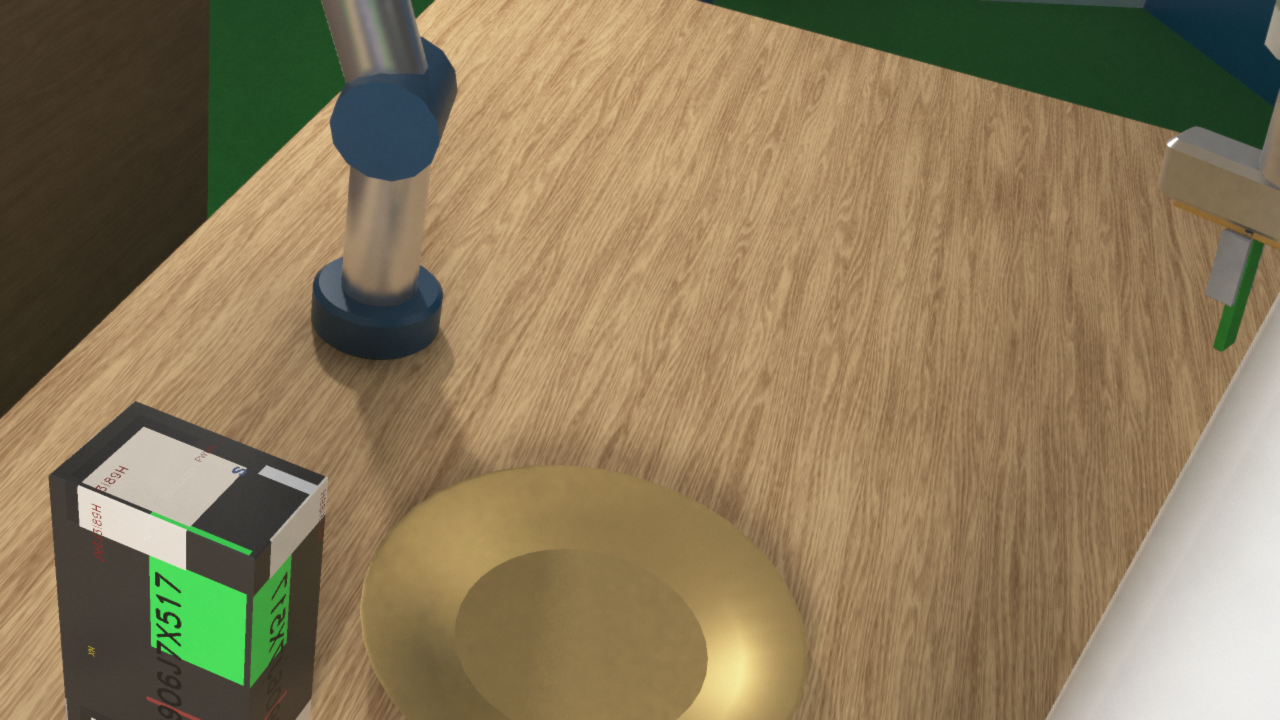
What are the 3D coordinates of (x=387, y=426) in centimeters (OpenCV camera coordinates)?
(-16.6, 4.4, 94.6)

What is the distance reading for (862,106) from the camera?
4.877 feet

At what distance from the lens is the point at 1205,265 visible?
1.343 metres

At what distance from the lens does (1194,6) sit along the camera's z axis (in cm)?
408.6

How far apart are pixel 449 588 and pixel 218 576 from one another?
229mm

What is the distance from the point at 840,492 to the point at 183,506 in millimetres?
489

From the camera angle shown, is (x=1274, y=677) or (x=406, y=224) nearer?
(x=1274, y=677)

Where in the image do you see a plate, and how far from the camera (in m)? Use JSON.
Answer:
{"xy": [578, 605], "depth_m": 0.844}

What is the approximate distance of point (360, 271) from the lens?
0.978 meters

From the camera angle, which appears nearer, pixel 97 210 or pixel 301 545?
pixel 301 545

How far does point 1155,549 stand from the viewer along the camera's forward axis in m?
0.392

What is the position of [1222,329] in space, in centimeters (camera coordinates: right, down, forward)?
(33.3, -1.7, 82.5)

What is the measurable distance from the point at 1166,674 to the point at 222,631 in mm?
411

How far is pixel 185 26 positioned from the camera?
1754 millimetres

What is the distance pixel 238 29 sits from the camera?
3082 mm

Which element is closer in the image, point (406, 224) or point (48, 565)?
point (48, 565)

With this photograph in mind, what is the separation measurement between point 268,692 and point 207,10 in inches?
52.02

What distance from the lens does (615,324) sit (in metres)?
1.089
